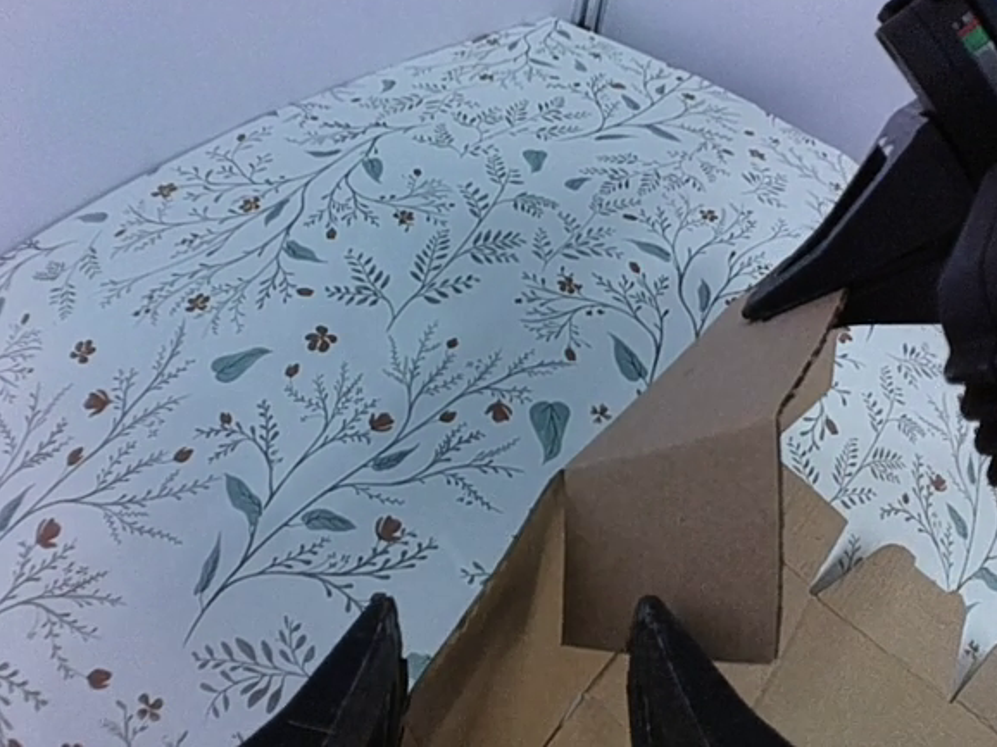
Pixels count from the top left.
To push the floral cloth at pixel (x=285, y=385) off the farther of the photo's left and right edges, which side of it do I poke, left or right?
left
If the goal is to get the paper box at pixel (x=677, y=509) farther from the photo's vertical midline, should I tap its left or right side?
left
